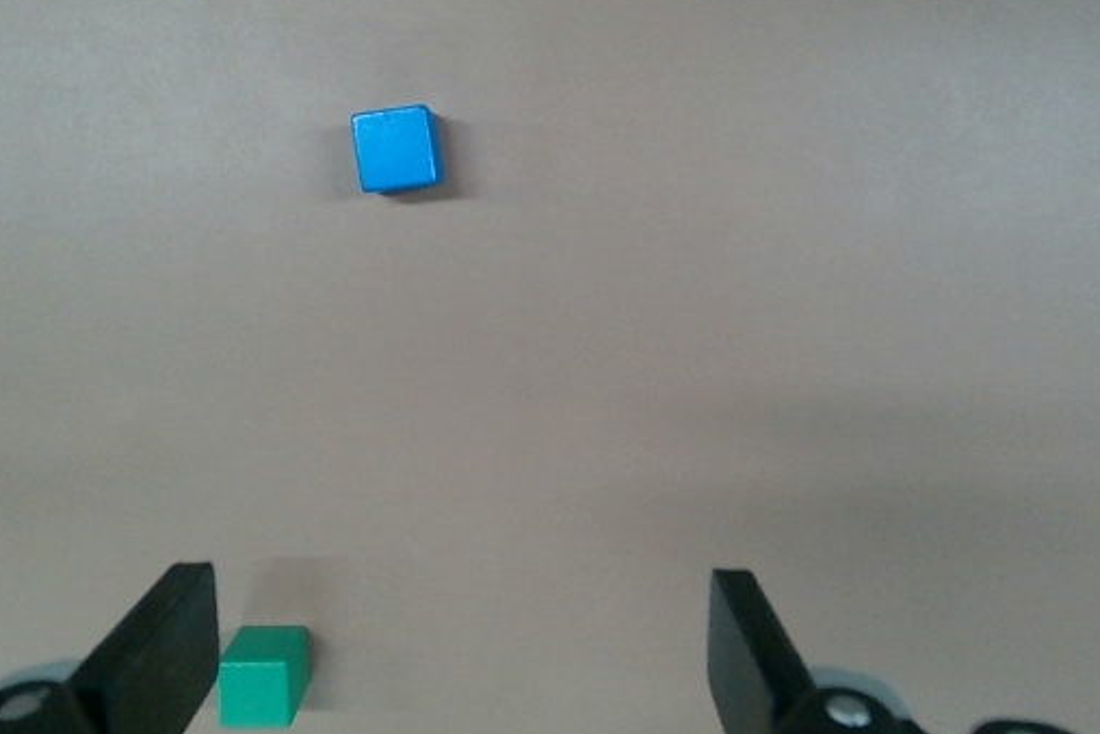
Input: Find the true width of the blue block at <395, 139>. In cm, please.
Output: roughly 5.2 cm
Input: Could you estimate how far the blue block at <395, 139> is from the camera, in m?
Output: The camera is 0.533 m from the blue block at <395, 139>.
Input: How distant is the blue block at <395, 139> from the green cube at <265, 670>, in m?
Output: About 0.367 m.
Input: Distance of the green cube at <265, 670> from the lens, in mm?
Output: It's about 564 mm away.
